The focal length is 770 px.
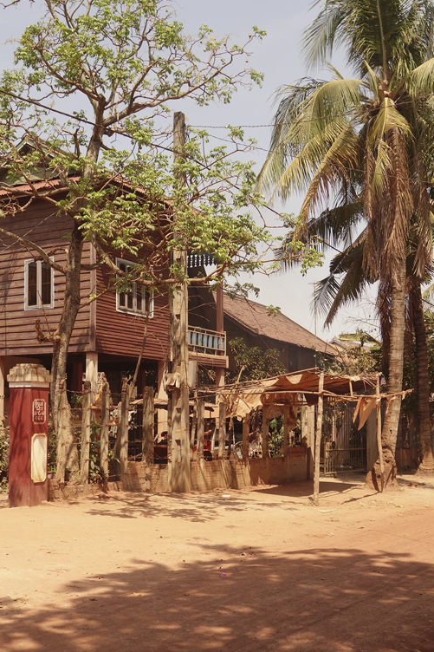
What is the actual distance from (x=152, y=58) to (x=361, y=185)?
757cm

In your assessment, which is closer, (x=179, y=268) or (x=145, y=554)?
(x=145, y=554)

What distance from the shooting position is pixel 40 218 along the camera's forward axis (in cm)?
2148

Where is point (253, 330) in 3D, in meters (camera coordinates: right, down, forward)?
(1.48, 0.21, 31.66)

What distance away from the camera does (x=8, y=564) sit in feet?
27.3

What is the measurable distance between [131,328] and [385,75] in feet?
30.6

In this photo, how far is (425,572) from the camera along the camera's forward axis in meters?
8.26

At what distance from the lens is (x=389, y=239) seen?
58.2 ft

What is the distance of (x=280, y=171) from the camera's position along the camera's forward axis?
18671mm

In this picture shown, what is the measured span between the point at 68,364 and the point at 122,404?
8331mm

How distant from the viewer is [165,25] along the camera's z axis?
48.5 ft

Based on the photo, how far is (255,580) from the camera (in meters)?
7.90

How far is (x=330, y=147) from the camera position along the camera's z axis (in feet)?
59.8

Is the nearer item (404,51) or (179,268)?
(179,268)

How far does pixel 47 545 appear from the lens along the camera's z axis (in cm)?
951

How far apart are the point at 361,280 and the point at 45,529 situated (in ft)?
46.9

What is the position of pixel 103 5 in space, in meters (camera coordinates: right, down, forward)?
(-2.13, -5.97, 14.68)

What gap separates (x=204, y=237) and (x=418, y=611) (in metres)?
7.46

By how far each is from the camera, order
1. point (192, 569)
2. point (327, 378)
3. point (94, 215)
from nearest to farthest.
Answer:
point (192, 569), point (94, 215), point (327, 378)

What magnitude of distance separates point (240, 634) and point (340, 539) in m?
5.31

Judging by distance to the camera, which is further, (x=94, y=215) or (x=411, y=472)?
(x=411, y=472)

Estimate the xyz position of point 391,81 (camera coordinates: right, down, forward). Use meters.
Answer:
(4.08, -5.72, 18.68)

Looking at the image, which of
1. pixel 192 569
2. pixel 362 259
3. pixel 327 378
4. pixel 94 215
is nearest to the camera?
pixel 192 569
